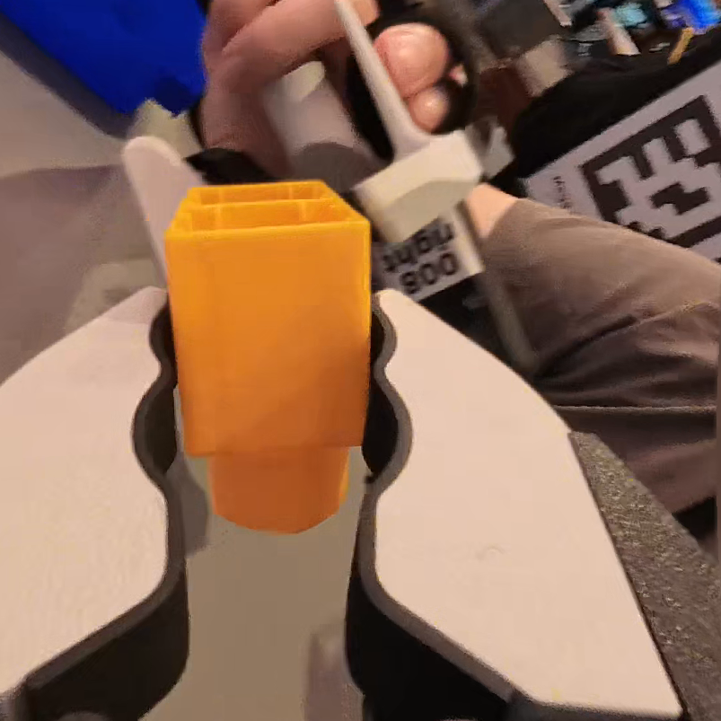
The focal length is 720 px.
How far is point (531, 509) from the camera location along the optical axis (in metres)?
0.085

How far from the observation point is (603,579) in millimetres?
78

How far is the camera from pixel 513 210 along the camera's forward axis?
1.732ft

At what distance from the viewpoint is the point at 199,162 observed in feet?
0.766

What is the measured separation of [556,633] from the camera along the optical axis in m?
0.072

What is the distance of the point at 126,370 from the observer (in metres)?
0.101

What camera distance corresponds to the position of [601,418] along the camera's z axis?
18.87 inches
